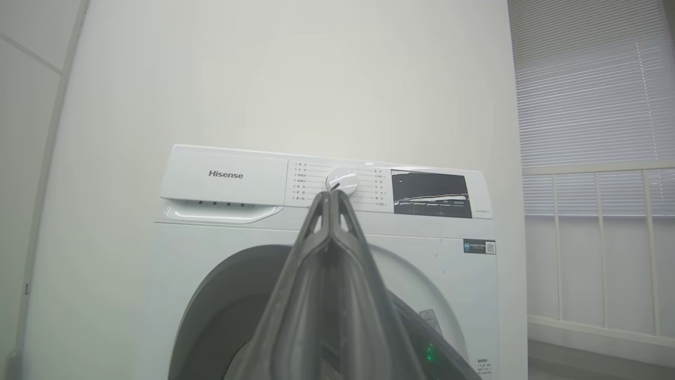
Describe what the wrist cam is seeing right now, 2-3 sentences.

A white front-loading washing machine stands against a plain white wall, with a control panel along its top. The gripper's grey jaws are closed and pointing up toward the panel. On the right there's a window with blinds and a white railing in front of it.

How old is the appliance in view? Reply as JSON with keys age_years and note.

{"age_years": null, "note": "can't tell the age from a photo"}

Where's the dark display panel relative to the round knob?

The dark display panel is to the right of the round knob.

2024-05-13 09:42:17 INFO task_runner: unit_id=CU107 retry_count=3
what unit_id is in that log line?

unit_id is CU107

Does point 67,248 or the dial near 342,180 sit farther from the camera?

point 67,248

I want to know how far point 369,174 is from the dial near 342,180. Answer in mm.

60

